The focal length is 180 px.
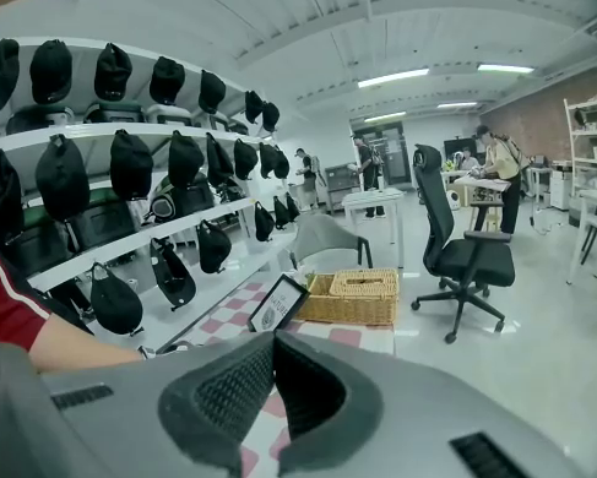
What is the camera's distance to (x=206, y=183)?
0.979m

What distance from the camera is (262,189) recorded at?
4.176ft

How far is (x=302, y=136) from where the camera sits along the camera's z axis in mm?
4475

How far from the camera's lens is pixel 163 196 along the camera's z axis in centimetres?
77.1

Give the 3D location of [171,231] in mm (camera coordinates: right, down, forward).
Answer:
(-494, -33, 620)

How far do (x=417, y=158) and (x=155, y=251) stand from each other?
4.867 ft

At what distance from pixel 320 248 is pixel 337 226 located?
0.202 m

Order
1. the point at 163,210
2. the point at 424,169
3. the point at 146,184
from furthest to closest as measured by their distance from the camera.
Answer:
the point at 424,169 → the point at 163,210 → the point at 146,184

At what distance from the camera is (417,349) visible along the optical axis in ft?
3.144

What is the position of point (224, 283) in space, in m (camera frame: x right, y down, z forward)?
(-0.389, 0.240, 0.919)

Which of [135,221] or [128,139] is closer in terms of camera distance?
[128,139]

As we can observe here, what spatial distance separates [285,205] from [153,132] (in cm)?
107.2

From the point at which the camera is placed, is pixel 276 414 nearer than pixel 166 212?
Yes

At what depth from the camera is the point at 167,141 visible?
694mm

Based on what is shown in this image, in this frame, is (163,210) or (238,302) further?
(163,210)

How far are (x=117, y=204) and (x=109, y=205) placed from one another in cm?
3.4

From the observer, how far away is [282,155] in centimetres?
142.8

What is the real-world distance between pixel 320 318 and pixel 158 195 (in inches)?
37.03

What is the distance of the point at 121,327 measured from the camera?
36.6 centimetres

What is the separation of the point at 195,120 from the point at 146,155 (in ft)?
2.151

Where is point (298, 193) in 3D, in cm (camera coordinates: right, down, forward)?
(1.0, -113.4, 449.9)

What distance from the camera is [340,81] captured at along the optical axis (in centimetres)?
296.0

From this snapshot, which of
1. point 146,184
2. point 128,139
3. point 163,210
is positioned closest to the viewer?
point 128,139
